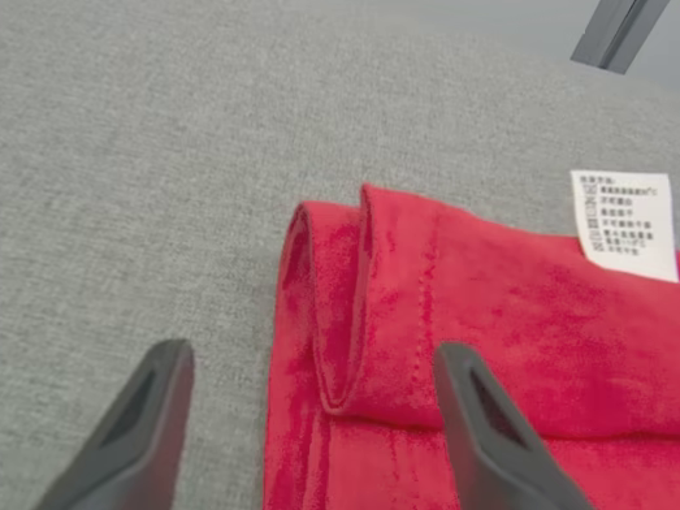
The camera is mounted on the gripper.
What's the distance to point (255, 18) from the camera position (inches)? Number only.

11.3

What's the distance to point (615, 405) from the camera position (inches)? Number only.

5.5

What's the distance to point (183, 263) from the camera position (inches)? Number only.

6.4

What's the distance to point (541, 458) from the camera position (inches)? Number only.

3.1

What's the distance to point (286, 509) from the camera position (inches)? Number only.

4.7

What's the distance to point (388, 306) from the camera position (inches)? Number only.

5.1

